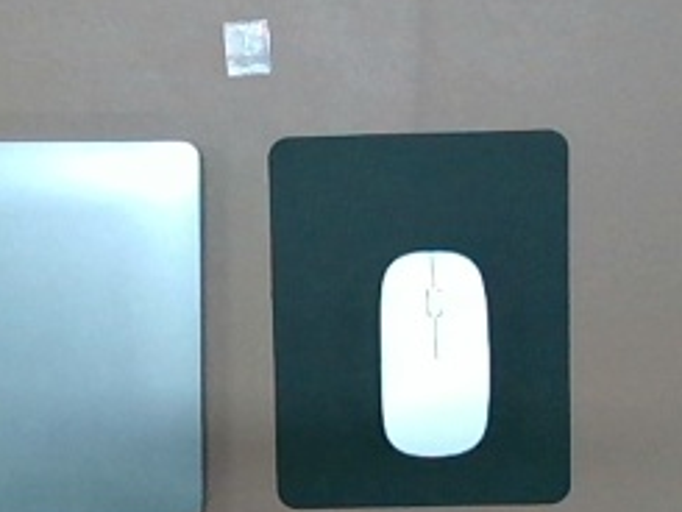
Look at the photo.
The longest side of the mouse is approximately 115 millimetres.
A gripper closing on the mouse needs an opening of about 60 millimetres.
